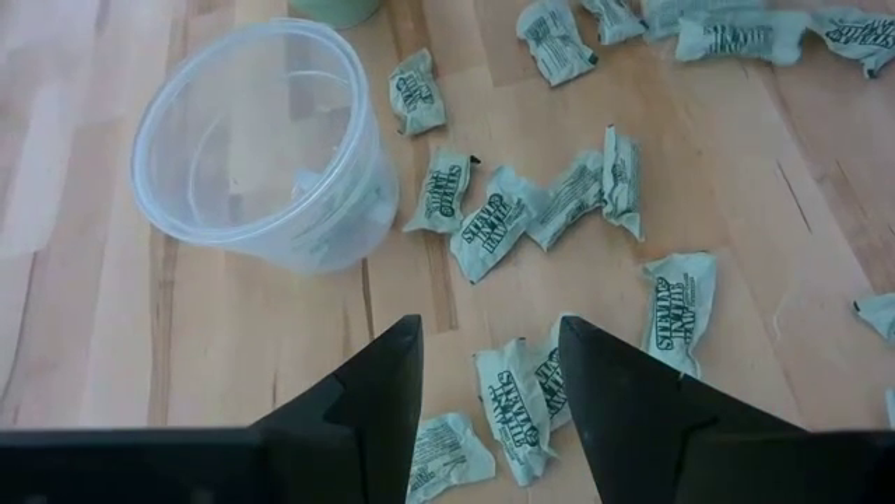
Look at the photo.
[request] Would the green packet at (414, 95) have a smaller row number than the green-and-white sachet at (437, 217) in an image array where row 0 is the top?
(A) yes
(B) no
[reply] A
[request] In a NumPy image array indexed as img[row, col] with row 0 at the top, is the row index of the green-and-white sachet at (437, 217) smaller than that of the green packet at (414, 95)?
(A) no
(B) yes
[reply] A
